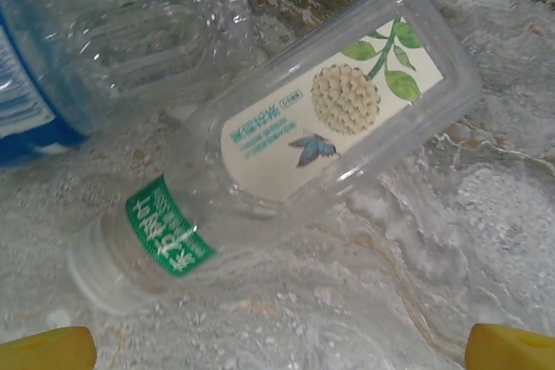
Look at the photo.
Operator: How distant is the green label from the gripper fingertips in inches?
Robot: 2.5 in
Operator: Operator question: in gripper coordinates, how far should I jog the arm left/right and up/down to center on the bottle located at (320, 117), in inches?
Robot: right by 0.5 in and up by 1.8 in
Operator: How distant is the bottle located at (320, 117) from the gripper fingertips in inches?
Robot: 2.8 in
